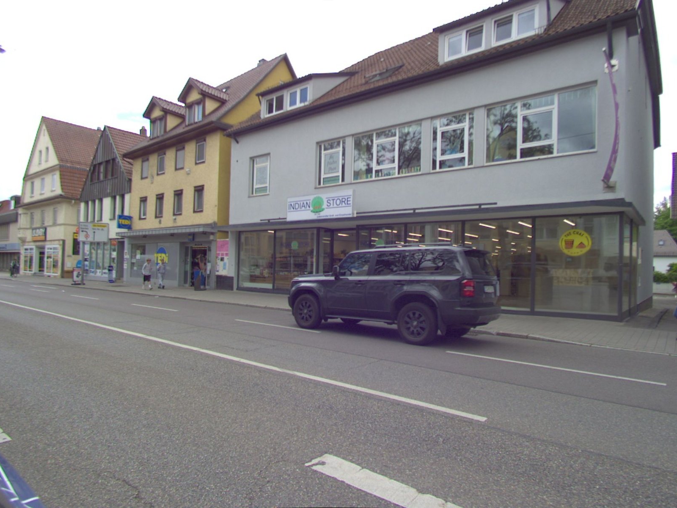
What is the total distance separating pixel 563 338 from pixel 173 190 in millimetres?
22965

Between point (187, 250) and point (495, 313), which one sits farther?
point (187, 250)

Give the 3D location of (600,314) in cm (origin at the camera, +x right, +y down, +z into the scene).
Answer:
(714, 161, 1165)

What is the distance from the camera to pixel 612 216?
11.7 m

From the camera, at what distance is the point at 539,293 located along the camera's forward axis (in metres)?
6.95

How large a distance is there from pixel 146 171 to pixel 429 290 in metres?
26.1

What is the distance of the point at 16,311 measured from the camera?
1226cm

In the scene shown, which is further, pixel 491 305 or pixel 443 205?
pixel 443 205

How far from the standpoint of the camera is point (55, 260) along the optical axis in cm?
3826

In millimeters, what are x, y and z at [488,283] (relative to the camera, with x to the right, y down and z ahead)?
(2527, 484, 7175)

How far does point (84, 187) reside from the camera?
3436 centimetres

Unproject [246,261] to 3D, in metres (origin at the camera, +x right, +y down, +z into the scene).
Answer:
(-4.81, 0.39, 22.08)

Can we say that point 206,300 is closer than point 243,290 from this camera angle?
Yes

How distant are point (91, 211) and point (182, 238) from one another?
1414 centimetres

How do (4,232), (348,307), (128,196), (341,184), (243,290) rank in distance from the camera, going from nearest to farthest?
(348,307)
(341,184)
(243,290)
(128,196)
(4,232)

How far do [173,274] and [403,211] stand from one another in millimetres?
16576

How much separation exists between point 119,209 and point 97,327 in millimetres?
24075

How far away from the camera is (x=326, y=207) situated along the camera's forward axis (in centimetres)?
1638

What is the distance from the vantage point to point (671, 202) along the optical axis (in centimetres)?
3619

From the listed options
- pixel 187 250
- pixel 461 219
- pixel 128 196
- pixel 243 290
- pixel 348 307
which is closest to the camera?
pixel 348 307

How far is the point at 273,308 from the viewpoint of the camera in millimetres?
14762

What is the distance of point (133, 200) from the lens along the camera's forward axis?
2908cm

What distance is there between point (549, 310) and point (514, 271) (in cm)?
97
